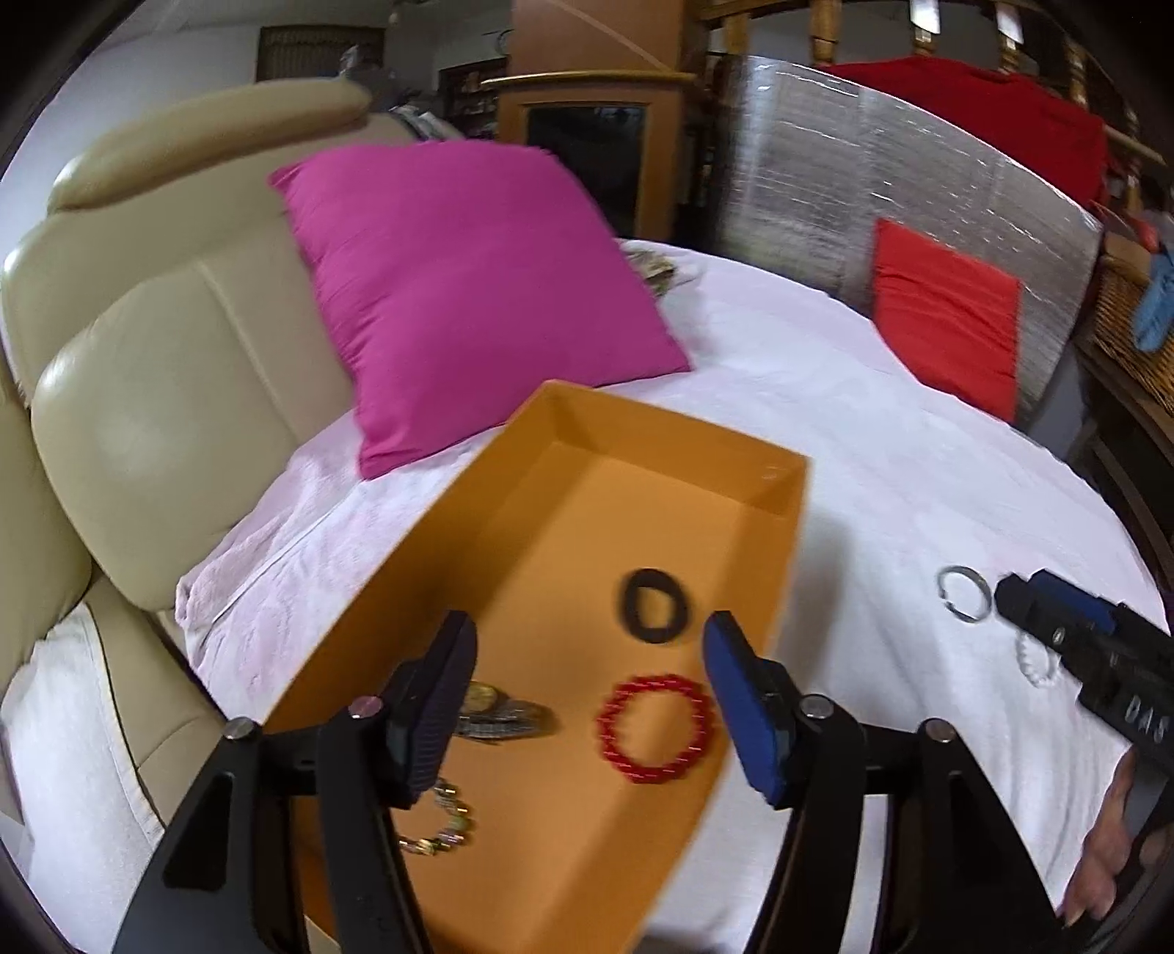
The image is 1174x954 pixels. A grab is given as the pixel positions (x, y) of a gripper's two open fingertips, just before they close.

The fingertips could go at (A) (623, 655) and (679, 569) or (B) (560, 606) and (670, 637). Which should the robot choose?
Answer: A

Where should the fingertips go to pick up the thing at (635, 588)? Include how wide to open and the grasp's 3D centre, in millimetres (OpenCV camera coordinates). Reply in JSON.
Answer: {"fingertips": [[600, 594], [708, 623]], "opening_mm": 68, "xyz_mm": [42, 64, 265]}

